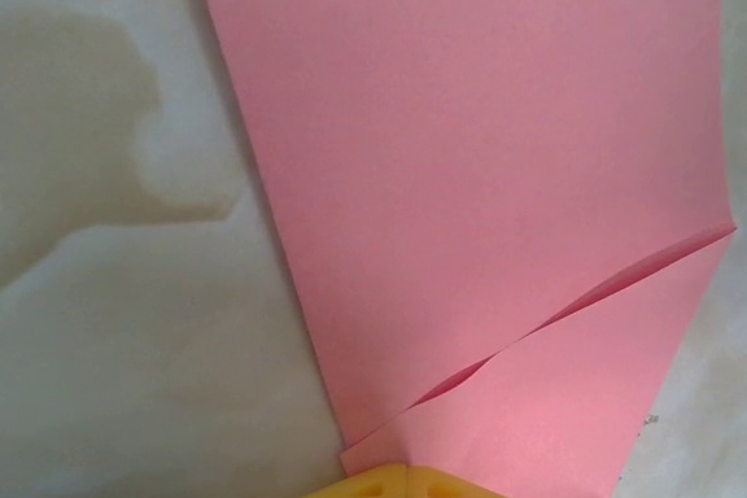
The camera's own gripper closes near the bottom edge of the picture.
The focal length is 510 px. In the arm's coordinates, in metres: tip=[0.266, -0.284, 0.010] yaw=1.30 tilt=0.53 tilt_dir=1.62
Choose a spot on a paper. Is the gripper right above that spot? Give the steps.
Paper: pixel (488, 183)
Going straight down, the gripper lands at: (404, 488)
Error right in the picture ≈ 0.016 m
Error up in the picture ≈ 0.054 m
Picture right, in the arm's axes = (cos(yaw), sin(yaw)) = (cos(1.30), sin(1.30)) = (0.267, 0.964)
Picture up, in the arm's axes = (-sin(yaw), cos(yaw)) = (-0.964, 0.267)
Move = error right × picture right + error up × picture up = 0.016 × (0.267, 0.964) + 0.054 × (-0.964, 0.267) = (-0.048, 0.030) m
Goal = tip + move = (0.266, -0.284) + (-0.048, 0.030) = (0.218, -0.254) m
Distance to move = √((-0.048)² + 0.030²) = 0.057 m
Lined up (within 0.02 m)? 0.057 ≥ 0.02, so no
